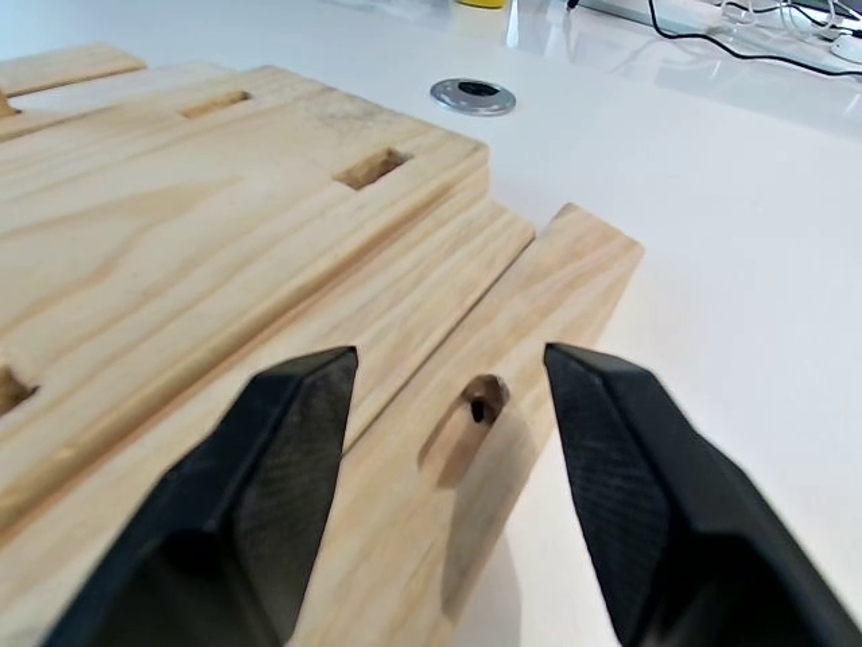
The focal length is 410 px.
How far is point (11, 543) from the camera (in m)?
0.071
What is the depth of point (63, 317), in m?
0.100
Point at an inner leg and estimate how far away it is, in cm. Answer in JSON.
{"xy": [403, 290], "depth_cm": 12.5}
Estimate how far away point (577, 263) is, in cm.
14.5
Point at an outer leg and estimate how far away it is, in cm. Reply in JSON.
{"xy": [551, 309], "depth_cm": 13.0}
